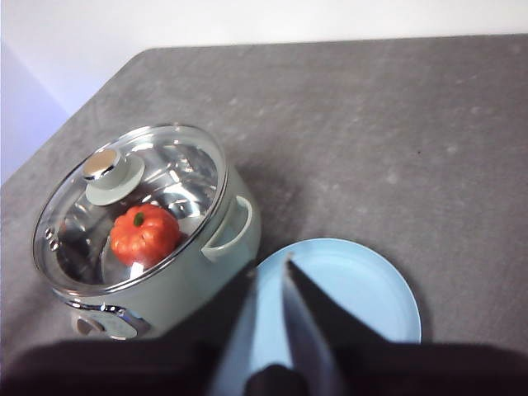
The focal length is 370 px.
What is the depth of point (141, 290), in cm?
35.6
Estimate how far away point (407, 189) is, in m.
0.487
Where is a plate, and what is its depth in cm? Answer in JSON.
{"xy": [355, 289], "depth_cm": 41.9}
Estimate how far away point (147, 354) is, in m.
0.055
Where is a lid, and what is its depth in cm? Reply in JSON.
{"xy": [178, 165], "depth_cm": 50.5}
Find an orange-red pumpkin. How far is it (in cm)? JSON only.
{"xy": [143, 233], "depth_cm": 42.7}
